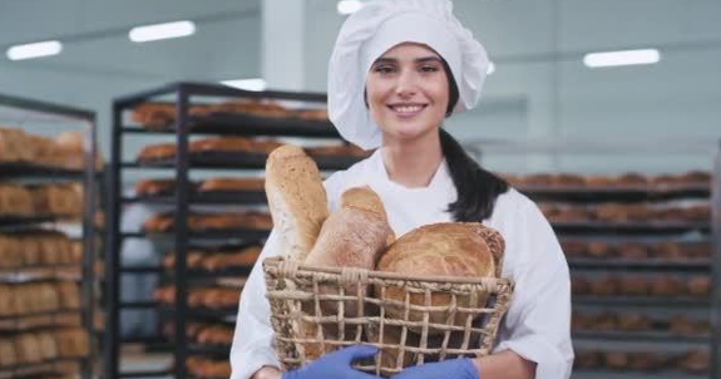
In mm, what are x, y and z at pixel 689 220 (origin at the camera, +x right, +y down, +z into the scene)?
(1779, 166, 5709)

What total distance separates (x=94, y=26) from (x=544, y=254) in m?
8.42

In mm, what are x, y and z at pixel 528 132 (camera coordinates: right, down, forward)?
(1266, -430, 7948)

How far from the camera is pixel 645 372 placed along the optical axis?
19.2 feet

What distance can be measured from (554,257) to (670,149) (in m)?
4.05

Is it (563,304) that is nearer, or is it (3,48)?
(563,304)

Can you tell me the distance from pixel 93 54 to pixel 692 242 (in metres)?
5.79

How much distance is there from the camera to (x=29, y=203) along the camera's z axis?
4985 mm

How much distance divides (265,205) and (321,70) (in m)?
1.87

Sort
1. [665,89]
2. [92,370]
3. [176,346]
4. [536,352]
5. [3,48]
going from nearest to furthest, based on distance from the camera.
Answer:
[536,352] < [176,346] < [92,370] < [665,89] < [3,48]

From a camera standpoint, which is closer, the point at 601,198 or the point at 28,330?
the point at 28,330

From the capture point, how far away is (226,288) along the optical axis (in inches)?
194

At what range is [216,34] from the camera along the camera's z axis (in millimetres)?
9456

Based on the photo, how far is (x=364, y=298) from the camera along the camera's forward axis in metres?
1.25

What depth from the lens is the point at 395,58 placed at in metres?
1.53

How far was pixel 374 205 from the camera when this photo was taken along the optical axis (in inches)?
58.1

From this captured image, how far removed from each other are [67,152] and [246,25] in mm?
4336

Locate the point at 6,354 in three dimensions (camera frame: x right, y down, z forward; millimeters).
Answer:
(-1590, 741, 4753)

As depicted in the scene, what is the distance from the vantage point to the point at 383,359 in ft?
4.35

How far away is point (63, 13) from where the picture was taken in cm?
929

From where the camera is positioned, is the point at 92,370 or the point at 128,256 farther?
the point at 128,256

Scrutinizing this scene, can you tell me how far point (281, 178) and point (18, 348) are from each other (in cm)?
376

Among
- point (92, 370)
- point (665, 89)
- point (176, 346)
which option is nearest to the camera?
point (176, 346)
